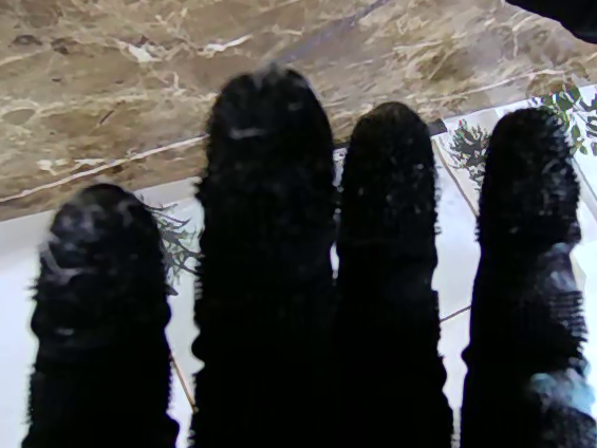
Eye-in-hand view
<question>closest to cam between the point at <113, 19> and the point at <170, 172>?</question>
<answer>The point at <113, 19> sits closer.</answer>
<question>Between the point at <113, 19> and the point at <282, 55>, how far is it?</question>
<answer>Looks like 11.8 centimetres.</answer>
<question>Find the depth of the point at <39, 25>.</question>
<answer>Roughly 28.1 centimetres.</answer>
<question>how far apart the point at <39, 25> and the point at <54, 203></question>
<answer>Straight line: 20.9 centimetres.</answer>
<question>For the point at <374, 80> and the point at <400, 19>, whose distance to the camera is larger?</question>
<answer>Probably the point at <374, 80>.</answer>
